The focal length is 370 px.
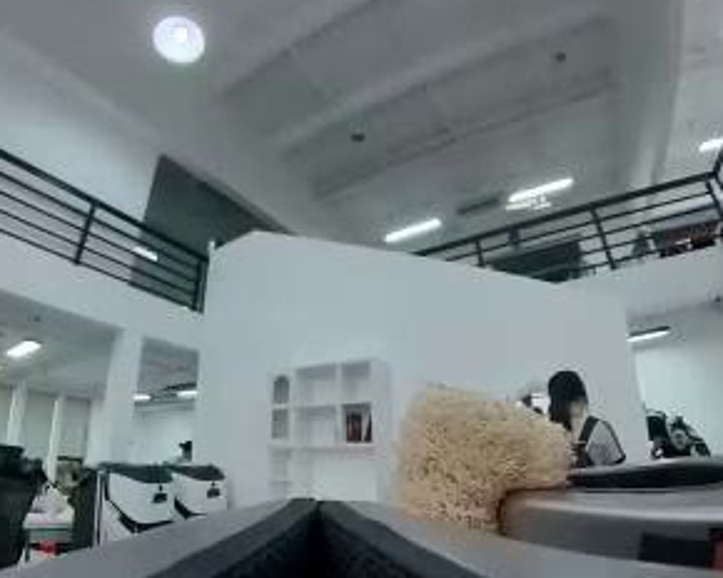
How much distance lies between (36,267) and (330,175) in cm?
495.9

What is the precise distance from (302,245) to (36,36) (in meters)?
3.59

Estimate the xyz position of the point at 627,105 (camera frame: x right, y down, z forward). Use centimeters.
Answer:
(403.8, -277.8, 495.2)

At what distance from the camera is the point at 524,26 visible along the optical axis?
426.3cm

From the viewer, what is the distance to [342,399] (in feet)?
8.81

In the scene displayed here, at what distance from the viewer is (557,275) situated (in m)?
4.34

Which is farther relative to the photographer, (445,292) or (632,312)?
(632,312)

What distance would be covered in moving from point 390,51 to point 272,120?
2003 millimetres

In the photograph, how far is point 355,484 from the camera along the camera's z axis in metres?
2.57

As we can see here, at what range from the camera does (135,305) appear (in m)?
3.35

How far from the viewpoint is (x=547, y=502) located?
0.381 feet

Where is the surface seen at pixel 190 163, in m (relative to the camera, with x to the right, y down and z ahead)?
(-2.145, -1.653, 4.424)

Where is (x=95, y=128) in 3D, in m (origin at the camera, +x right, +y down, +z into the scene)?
(-2.898, -1.871, 3.454)

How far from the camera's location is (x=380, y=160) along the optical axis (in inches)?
249.18

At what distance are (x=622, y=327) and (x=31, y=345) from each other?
542.0 cm

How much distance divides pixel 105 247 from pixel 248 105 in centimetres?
309.0

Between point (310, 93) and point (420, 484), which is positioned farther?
point (310, 93)

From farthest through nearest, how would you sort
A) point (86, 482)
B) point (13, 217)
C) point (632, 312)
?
1. point (632, 312)
2. point (13, 217)
3. point (86, 482)

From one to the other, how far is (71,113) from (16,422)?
5216 millimetres

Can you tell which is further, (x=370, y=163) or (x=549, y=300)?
(x=370, y=163)

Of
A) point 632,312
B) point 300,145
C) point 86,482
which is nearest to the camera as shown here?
point 86,482

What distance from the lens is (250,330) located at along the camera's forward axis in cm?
361.1

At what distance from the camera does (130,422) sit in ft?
9.73
